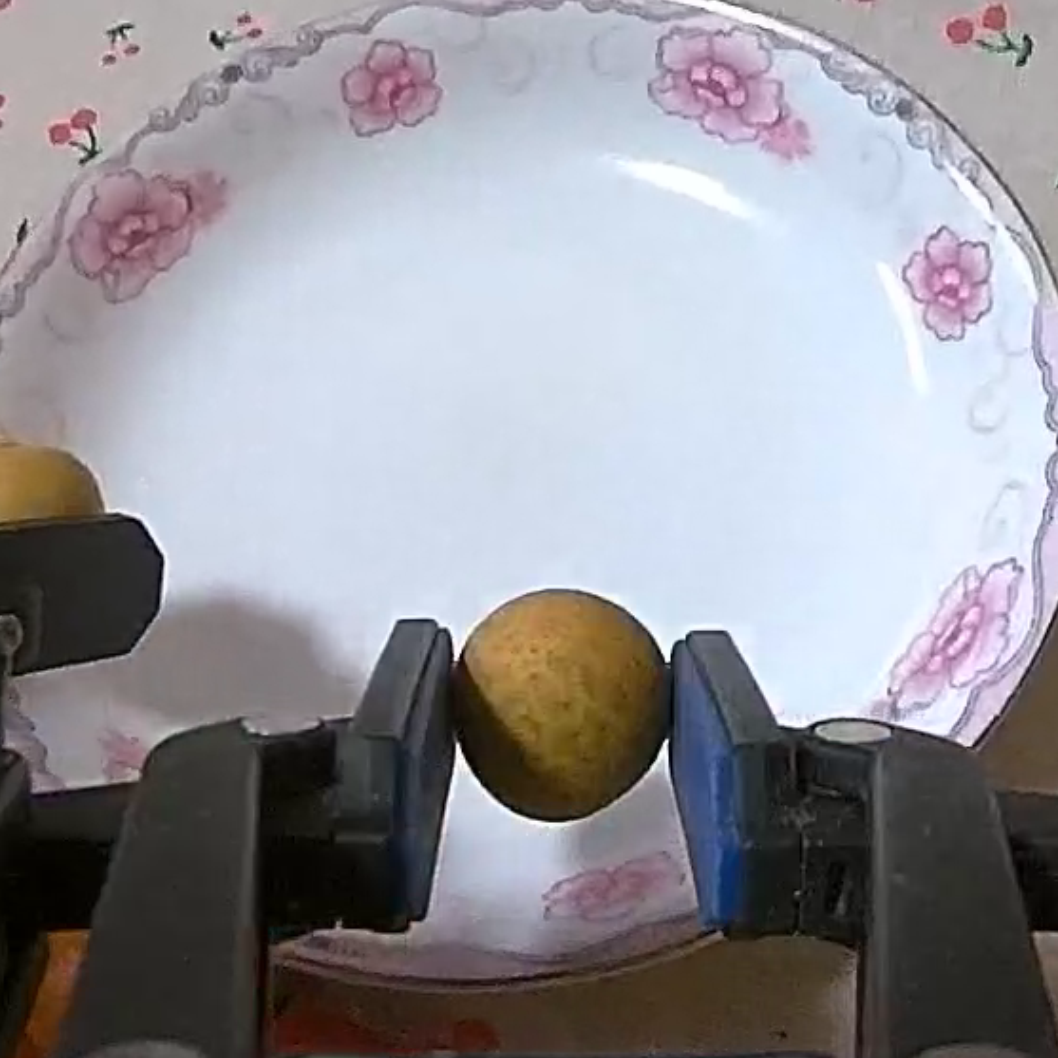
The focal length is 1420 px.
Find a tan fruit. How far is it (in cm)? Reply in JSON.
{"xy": [557, 679], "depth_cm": 13.7}
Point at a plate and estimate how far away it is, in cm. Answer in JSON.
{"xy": [462, 302], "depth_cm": 26.6}
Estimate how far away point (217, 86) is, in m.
0.271
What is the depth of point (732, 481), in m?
0.239
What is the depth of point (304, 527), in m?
0.243
